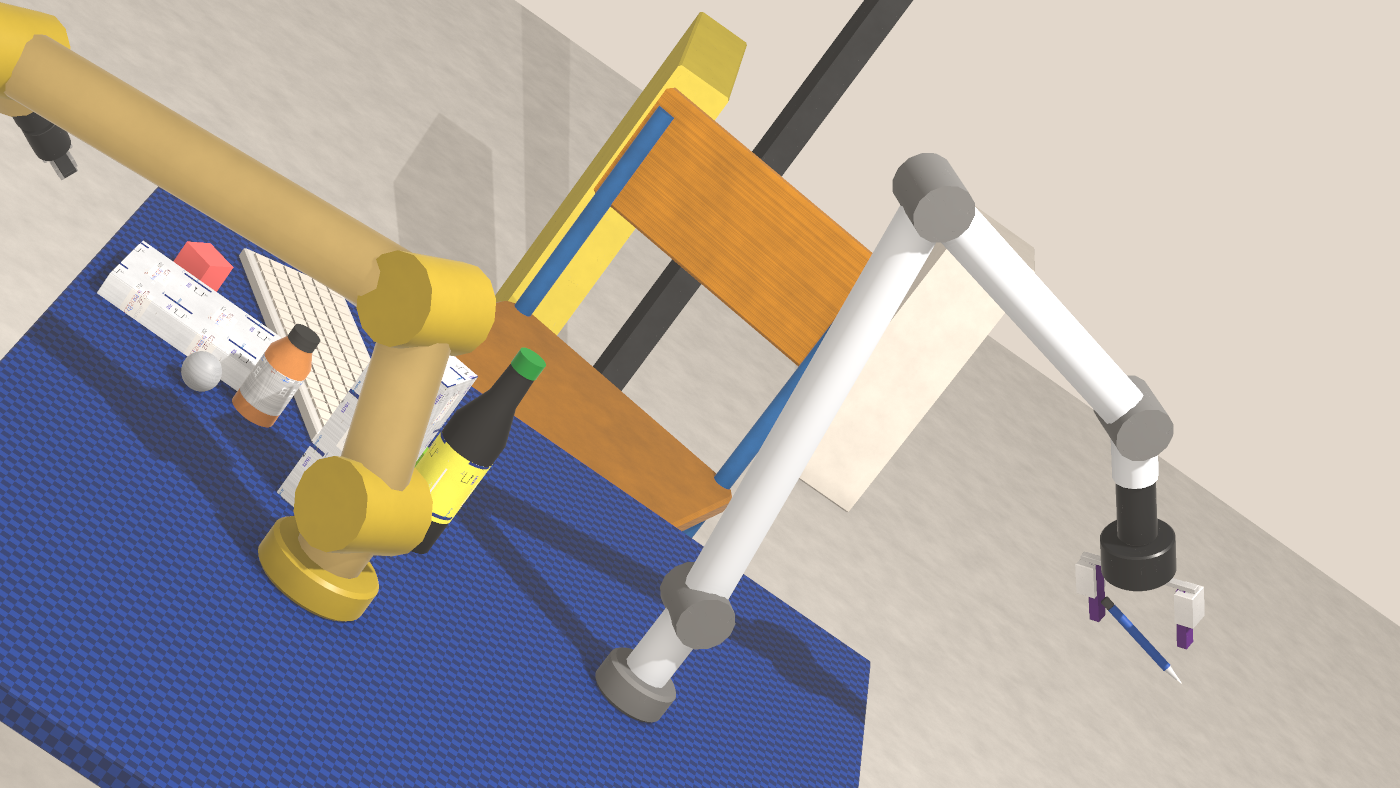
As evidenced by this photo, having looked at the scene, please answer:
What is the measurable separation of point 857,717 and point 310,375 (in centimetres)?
71.6

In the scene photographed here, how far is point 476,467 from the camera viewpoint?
3.277m

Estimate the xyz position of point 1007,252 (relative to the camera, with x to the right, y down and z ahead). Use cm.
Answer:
(29.0, -13.3, 315.6)

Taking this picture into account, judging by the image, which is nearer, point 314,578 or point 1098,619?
point 314,578

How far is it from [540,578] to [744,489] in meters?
0.314

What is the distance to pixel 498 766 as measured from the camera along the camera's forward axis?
305.2 cm

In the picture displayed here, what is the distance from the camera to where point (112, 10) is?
241.50 inches

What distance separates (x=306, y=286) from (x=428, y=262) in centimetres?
65.6

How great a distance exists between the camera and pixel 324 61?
6.638 meters

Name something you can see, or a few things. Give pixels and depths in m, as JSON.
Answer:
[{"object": "cube", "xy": [204, 263], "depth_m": 3.478}, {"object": "pen", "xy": [1138, 637], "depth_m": 3.469}]

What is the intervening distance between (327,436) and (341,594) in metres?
0.202

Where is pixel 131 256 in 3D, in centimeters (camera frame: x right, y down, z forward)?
(-57.8, -14.0, 340.5)

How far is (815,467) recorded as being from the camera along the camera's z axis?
6.343m

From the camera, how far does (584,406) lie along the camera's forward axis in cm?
459.9

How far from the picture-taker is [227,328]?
11.177 feet

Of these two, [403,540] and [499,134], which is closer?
[403,540]

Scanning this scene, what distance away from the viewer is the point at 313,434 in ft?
11.072

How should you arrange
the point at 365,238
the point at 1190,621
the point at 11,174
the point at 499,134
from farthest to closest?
the point at 499,134
the point at 11,174
the point at 1190,621
the point at 365,238
